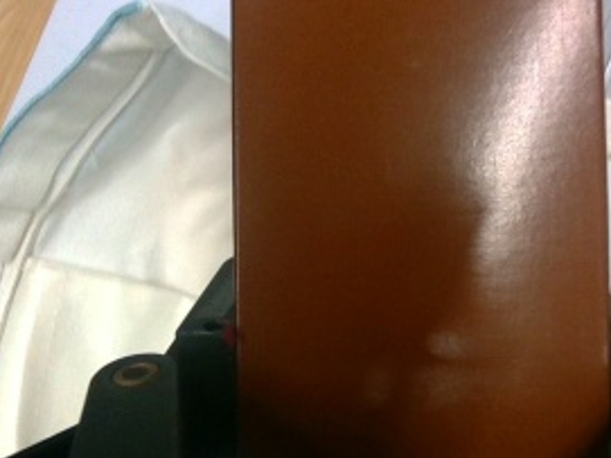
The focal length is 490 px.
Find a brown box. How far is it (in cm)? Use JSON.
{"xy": [422, 271], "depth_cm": 7.3}
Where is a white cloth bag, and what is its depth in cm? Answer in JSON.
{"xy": [84, 238], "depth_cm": 23.7}
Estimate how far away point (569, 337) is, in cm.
7.2
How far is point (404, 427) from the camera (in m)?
0.073
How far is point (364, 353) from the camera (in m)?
0.073
